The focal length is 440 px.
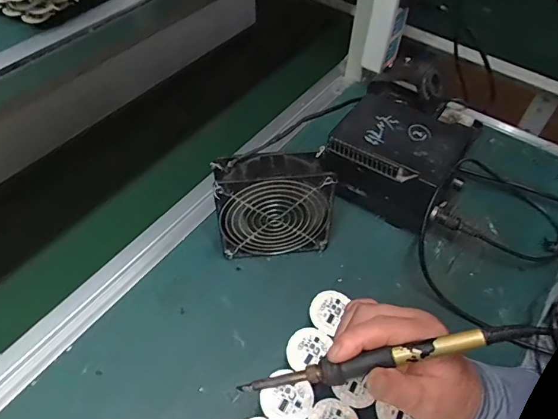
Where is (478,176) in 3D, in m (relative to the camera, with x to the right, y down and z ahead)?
(0.254, -0.042, 0.555)

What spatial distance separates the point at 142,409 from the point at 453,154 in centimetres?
40.2

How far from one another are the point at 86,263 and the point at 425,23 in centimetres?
71.3

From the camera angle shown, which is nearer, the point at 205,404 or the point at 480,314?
the point at 205,404

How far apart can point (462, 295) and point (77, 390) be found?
399mm

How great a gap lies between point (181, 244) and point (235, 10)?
1.373 ft

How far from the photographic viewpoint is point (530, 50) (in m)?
0.743

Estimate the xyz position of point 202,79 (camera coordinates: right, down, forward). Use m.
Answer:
(-0.131, -0.222, 0.753)

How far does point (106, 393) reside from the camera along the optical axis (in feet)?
1.333

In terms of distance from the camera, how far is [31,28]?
776mm

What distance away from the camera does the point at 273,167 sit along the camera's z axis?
422mm

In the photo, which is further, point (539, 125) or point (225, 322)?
point (539, 125)

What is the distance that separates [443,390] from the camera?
0.307 meters

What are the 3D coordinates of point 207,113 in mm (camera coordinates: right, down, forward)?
(-129, -173, 790)

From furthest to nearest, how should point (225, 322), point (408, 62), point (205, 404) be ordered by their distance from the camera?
point (408, 62) > point (225, 322) > point (205, 404)

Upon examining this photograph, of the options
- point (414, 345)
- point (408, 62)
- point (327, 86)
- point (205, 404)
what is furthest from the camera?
point (327, 86)

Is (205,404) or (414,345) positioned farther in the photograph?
(205,404)

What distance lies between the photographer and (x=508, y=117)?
83.6 centimetres

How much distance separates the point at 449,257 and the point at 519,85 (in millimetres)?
435

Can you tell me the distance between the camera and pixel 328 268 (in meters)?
0.491

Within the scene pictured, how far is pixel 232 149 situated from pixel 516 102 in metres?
0.529

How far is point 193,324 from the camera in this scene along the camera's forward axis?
45.0 cm

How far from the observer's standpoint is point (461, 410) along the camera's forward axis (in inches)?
12.43
